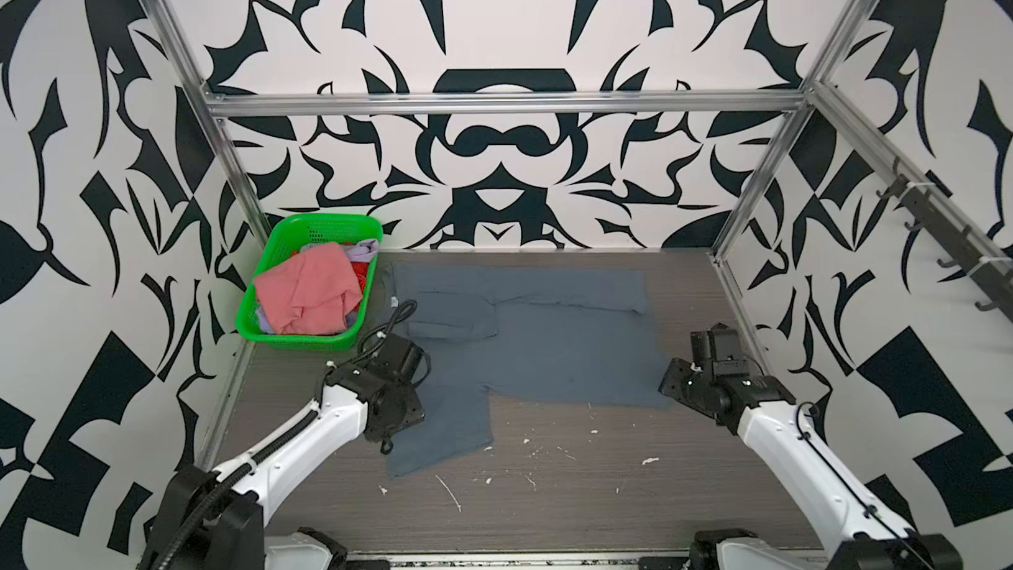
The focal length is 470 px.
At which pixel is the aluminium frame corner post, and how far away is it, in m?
(732, 232), 1.202 m
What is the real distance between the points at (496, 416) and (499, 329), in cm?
21.0
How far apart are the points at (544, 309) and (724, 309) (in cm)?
44.1
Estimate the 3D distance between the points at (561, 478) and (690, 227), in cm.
74.5
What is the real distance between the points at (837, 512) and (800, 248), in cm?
69.8
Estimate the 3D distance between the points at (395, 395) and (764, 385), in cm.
47.9
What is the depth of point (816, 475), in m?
0.48
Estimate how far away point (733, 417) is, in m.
0.59
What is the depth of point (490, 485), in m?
0.86
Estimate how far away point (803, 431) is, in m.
0.53
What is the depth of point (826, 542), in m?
0.46
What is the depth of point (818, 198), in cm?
93.1
